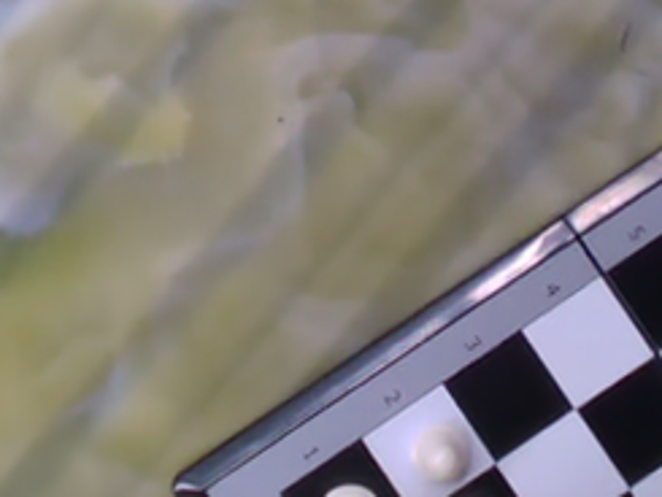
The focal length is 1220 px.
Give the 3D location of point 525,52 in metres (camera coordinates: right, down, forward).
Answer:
(0.048, -0.048, 0.297)

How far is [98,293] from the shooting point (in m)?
0.300

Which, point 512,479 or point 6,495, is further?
point 6,495

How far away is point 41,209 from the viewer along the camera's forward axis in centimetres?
30.0

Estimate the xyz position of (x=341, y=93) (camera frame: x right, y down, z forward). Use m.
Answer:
(0.003, -0.038, 0.298)

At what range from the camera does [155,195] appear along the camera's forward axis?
300 mm

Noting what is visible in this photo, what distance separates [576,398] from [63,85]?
0.144 metres

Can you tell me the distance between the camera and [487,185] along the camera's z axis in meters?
0.297

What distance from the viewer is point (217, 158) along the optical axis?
299 millimetres

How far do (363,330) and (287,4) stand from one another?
8.2cm

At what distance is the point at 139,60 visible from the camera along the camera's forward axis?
0.300 m

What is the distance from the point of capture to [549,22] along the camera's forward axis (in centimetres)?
29.7

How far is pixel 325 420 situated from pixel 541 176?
7.9 centimetres

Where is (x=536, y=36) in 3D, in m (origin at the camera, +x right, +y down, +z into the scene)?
(0.050, -0.052, 0.297)

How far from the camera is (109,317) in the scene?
0.983 feet

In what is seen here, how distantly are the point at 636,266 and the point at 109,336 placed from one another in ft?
0.417

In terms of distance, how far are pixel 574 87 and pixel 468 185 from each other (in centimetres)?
3.5

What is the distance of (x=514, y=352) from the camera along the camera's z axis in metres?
0.281

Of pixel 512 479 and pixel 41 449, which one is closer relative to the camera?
pixel 512 479
